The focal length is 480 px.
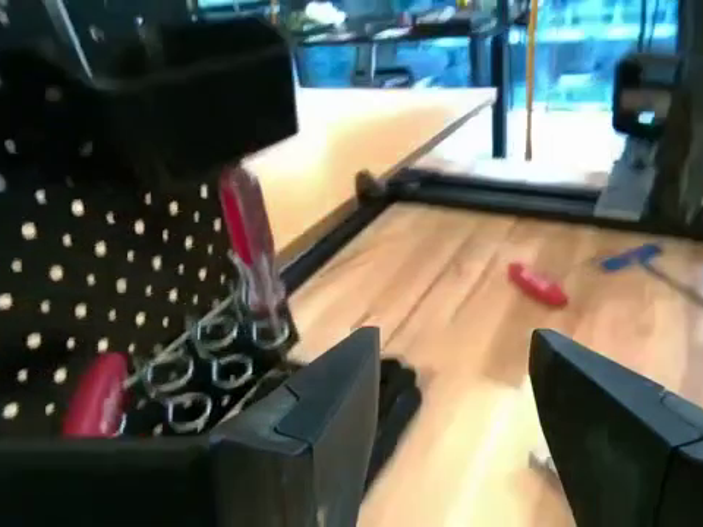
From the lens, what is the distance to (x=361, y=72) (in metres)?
3.168

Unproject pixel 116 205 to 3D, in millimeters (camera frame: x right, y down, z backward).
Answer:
(-133, -33, -286)

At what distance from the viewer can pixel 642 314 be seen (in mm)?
413

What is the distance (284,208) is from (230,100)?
22.34 inches

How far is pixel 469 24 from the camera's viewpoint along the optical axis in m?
1.819

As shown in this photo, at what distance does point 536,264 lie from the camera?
50.8cm

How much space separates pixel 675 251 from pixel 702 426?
0.525m

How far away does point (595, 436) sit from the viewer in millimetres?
70

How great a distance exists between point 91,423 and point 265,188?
2.131 ft

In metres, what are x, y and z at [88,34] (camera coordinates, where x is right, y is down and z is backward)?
(-0.134, -0.118, -0.258)

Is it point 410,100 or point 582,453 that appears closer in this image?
point 582,453

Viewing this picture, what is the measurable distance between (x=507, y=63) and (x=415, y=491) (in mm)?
2036

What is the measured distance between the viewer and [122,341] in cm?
30.0

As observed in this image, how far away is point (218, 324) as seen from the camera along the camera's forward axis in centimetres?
34.6

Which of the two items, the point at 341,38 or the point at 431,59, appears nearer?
the point at 341,38

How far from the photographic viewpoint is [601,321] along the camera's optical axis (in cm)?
41.4

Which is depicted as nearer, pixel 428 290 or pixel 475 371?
pixel 475 371
